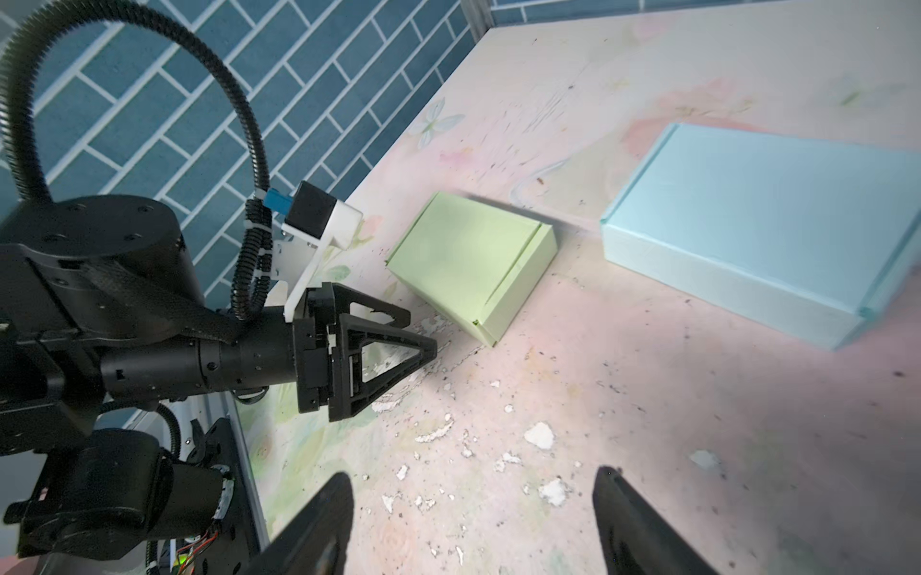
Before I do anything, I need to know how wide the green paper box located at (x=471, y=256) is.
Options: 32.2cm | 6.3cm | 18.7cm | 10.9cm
10.9cm
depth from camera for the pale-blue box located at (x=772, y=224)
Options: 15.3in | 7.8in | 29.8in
7.8in
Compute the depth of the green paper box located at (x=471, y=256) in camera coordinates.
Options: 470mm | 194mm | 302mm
302mm
